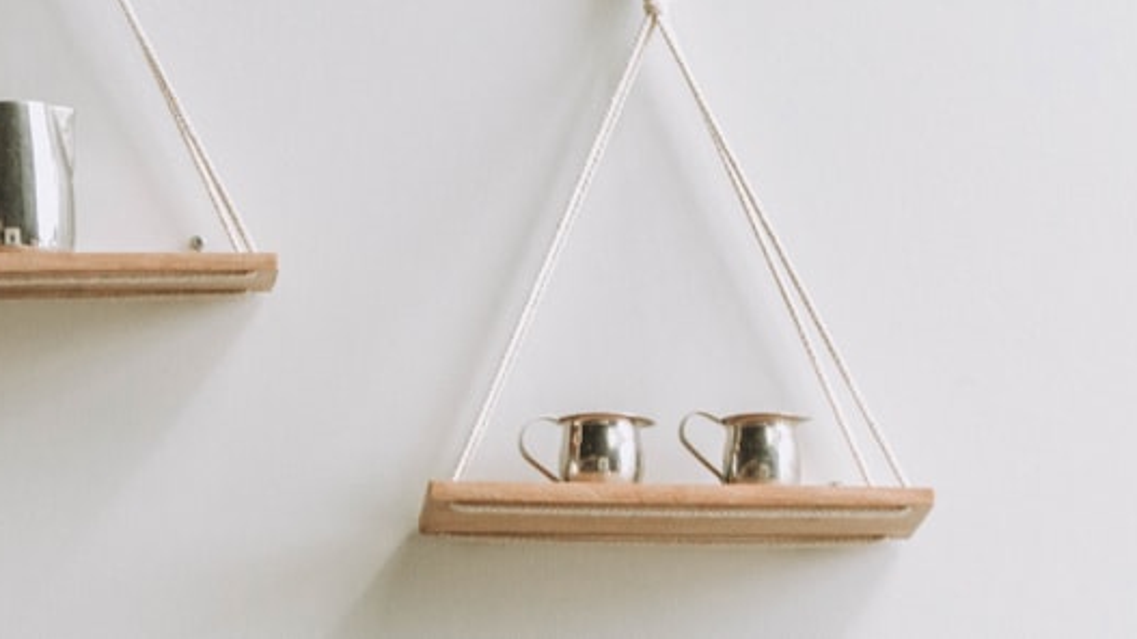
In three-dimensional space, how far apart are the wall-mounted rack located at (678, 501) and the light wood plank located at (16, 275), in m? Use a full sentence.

A string stretched from the wall-mounted rack located at (678, 501) to the light wood plank located at (16, 275) would measure 0.46 m.

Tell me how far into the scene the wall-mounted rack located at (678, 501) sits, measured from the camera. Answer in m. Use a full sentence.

The depth of the wall-mounted rack located at (678, 501) is 2.29 m.

